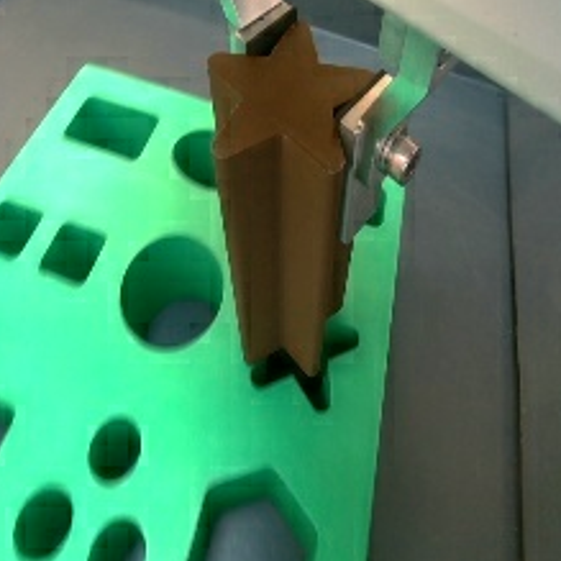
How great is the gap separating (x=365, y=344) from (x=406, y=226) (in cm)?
12.2

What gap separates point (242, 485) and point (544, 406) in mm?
174

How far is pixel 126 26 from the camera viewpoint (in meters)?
0.386

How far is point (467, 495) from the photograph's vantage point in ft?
0.712

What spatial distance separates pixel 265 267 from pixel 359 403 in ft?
0.259

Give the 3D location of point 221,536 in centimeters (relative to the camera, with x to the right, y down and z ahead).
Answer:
(-2.7, 8.9, 18.7)

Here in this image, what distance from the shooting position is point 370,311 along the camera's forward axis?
0.205 m

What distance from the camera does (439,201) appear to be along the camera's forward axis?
306 mm

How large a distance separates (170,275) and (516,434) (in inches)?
8.46

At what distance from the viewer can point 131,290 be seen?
0.215 metres

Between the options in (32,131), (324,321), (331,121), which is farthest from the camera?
(32,131)

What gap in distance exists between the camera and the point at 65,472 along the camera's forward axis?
0.539 feet

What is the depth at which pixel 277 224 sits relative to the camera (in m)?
0.125

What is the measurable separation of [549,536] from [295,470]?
13.4 centimetres

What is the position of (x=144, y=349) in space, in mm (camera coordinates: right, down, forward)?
(-64, 24, 189)

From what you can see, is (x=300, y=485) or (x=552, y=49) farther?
(x=300, y=485)

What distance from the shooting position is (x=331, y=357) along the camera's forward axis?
204 mm

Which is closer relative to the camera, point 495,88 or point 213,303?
point 213,303

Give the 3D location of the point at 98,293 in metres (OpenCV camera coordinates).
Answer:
(-0.091, 0.005, 0.200)

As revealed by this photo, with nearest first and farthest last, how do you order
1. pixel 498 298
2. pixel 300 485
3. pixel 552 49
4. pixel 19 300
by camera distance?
pixel 552 49 < pixel 300 485 < pixel 19 300 < pixel 498 298

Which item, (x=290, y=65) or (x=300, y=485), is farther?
(x=300, y=485)

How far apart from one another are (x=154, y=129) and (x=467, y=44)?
0.231 m

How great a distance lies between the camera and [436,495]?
21.6cm
